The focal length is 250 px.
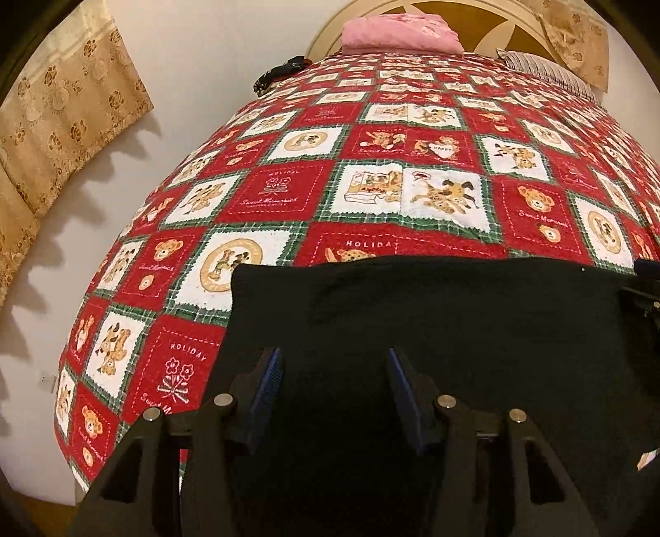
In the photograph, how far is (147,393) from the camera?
0.435ft

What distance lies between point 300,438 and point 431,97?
1.596 feet

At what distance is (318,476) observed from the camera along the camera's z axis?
3.78 inches

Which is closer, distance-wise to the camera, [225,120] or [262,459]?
[262,459]

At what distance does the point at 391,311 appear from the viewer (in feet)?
0.463

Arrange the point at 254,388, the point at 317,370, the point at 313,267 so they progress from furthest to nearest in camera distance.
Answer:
the point at 313,267, the point at 317,370, the point at 254,388

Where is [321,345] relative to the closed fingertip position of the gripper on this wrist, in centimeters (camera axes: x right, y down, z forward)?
(-0.6, -0.2, 0.6)

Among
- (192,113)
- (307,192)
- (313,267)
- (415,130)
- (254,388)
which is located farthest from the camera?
(192,113)

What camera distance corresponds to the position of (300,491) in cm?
9.1

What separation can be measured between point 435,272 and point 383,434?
3.86 inches

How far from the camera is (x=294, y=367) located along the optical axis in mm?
132

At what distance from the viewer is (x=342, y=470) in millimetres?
97

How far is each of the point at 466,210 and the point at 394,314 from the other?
107 mm

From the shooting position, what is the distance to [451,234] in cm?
16.4

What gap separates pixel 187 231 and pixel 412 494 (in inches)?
10.65

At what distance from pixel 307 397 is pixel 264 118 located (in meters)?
0.445

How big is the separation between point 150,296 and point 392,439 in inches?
8.36

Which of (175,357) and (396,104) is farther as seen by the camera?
(396,104)

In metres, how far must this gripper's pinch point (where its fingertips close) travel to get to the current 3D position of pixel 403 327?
0.041

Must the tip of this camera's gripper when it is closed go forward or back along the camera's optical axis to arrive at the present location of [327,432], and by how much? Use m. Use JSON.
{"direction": "back", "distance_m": 0.021}

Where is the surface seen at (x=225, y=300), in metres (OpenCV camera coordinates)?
(-0.074, 0.011, 0.164)

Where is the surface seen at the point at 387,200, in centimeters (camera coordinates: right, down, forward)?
(4.4, -6.7, 19.2)

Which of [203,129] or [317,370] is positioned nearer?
[317,370]

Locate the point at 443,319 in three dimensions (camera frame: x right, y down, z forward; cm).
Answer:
(6.2, 1.9, 13.2)

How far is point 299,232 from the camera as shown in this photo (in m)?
0.189

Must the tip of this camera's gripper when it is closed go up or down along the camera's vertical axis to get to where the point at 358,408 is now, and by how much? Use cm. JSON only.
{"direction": "down", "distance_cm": 2.6}

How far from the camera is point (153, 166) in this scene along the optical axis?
0.906m
